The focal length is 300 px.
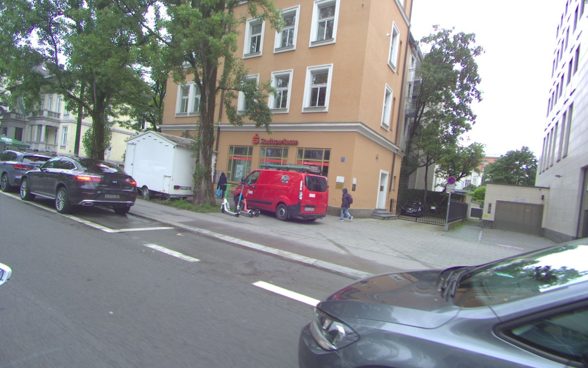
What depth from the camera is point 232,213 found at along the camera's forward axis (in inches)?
464

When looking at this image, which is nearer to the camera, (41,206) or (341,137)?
(41,206)

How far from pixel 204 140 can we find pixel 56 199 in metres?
5.77

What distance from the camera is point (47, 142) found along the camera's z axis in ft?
130

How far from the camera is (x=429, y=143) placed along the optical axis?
94.9 ft

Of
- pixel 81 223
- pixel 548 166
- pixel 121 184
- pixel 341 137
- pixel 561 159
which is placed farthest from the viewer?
pixel 548 166

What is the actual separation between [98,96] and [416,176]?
117 ft

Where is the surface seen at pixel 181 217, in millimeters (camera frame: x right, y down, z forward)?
(-3850, 812, 10218)

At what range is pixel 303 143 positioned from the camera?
1783cm

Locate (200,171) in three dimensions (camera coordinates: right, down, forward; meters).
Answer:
(-4.09, -0.85, 13.05)

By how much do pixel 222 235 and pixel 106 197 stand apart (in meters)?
3.63

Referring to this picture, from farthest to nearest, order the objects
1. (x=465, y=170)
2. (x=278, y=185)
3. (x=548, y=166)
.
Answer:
(x=465, y=170) > (x=548, y=166) > (x=278, y=185)

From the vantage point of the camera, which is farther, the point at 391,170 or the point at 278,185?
the point at 391,170

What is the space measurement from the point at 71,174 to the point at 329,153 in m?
12.5

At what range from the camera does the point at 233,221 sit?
10556 mm

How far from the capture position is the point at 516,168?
7700cm

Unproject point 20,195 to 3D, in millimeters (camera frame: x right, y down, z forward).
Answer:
(-10064, 122, 11079)

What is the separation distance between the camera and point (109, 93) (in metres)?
18.8

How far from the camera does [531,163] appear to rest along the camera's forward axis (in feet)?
233

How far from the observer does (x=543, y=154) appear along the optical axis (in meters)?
27.6

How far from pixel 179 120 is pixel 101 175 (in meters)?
16.9

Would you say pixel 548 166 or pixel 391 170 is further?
pixel 548 166

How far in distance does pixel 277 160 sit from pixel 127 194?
1068cm
